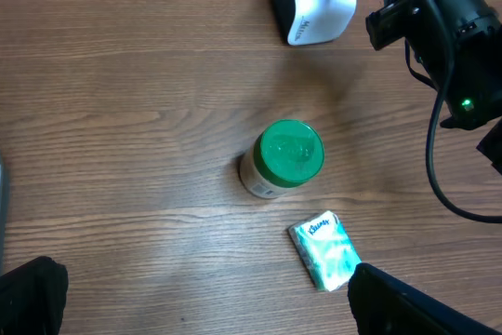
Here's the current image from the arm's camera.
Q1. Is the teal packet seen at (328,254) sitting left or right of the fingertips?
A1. Right

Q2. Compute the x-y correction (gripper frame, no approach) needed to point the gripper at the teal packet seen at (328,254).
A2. Right by 132mm, down by 153mm

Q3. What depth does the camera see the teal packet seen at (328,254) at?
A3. 324mm

